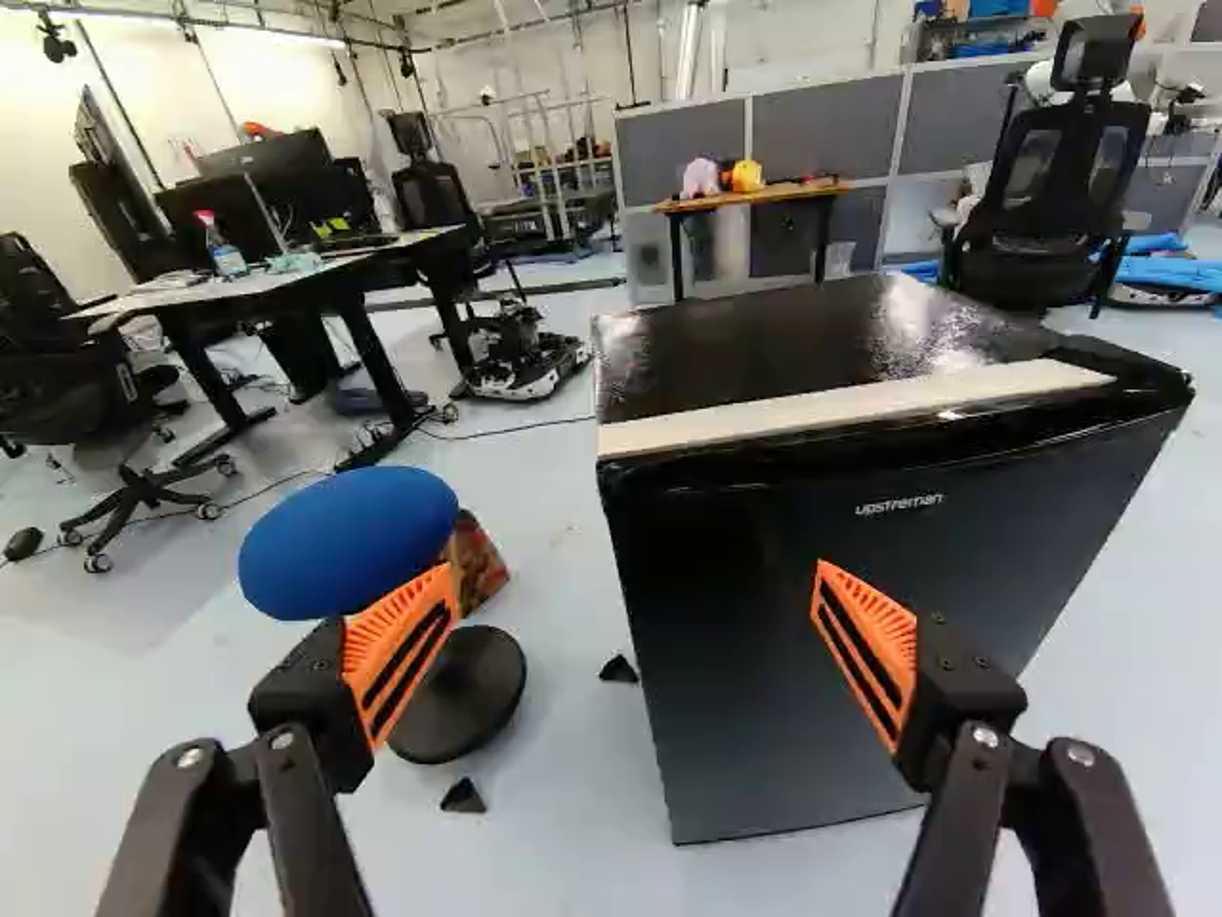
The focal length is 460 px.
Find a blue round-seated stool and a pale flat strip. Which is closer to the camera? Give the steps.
Blue round-seated stool: at (350, 543), depth ≈ 63.4 cm
Pale flat strip: at (860, 405), depth ≈ 35.9 cm
Comparison: 35.9 < 63.4
Closer to the camera: pale flat strip
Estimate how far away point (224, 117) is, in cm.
429.4
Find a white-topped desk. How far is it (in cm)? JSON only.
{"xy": [230, 289], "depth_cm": 142.6}
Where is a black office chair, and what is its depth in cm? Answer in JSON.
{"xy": [1041, 190], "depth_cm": 140.5}
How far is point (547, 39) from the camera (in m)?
4.868
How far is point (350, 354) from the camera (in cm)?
330.4
